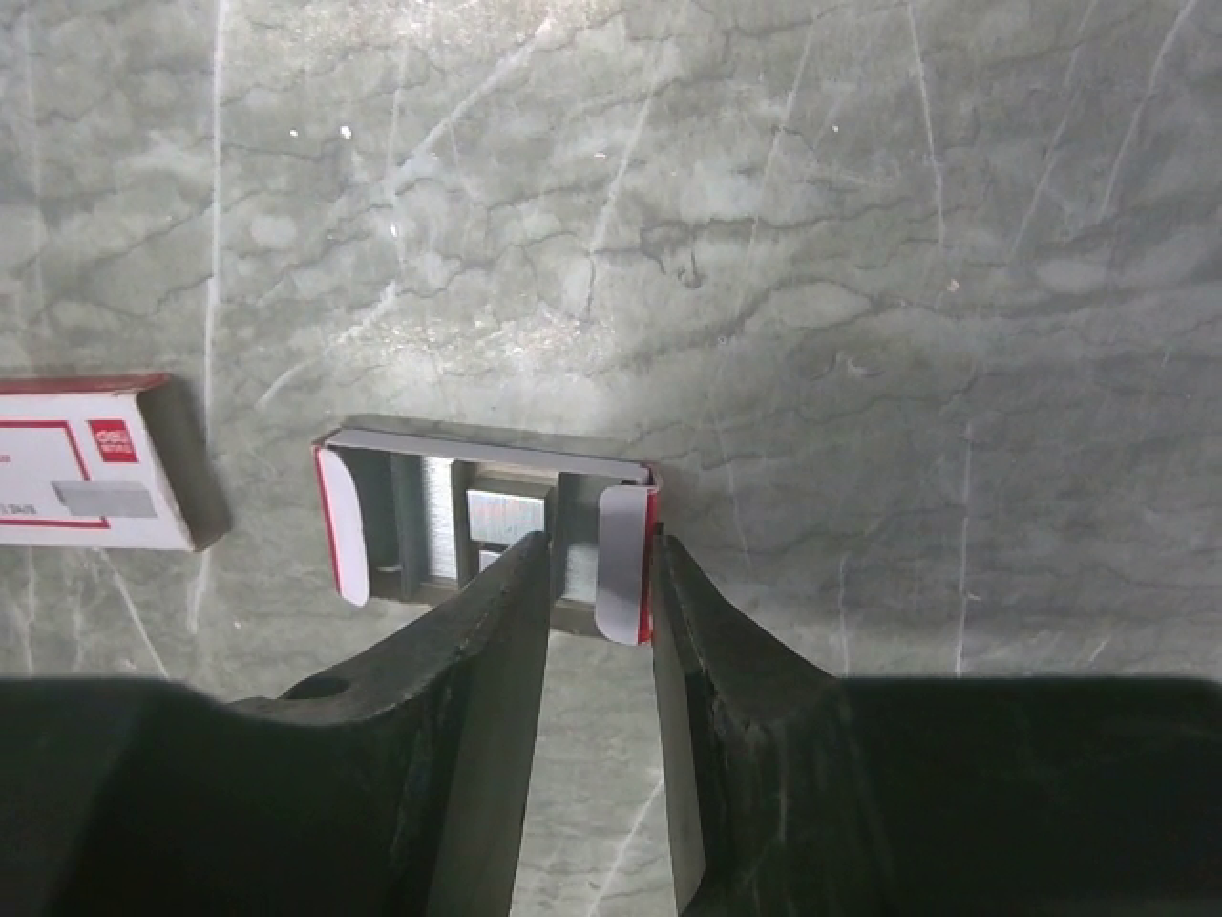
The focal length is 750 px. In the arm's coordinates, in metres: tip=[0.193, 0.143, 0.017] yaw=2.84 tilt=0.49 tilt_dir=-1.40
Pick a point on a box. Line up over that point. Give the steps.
Box: at (104, 457)
Where the gripper would land: (599, 545)
Offset right in the image ≈ -0.111 m
Offset up in the image ≈ 0.010 m
Image right, in the arm's axes = (cos(yaw), sin(yaw)) = (cos(2.84), sin(2.84)) = (-0.955, 0.297)
Image up, in the arm's axes = (-sin(yaw), cos(yaw)) = (-0.297, -0.955)
Move = offset right × image right + offset up × image up = -0.111 × (-0.955, 0.297) + 0.010 × (-0.297, -0.955) = (0.103, -0.043) m
Goal = tip + move = (0.193, 0.143) + (0.103, -0.043) = (0.296, 0.100) m
Length of the move = √(0.103² + (-0.043)²) = 0.112 m
Lined up to begin with (within 0.02 m)? 0.112 ≥ 0.02, so no
